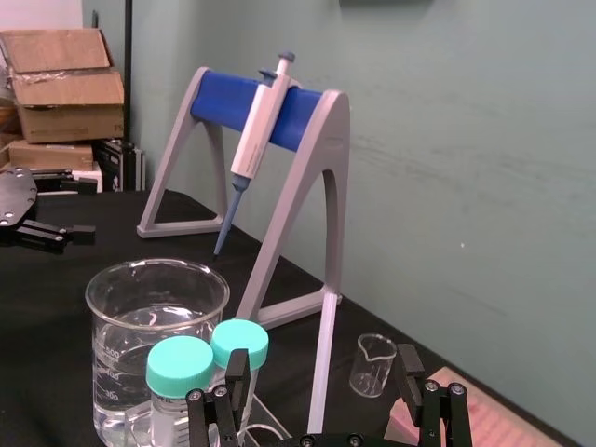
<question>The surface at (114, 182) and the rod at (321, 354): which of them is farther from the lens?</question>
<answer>Farther: the surface at (114, 182)</answer>
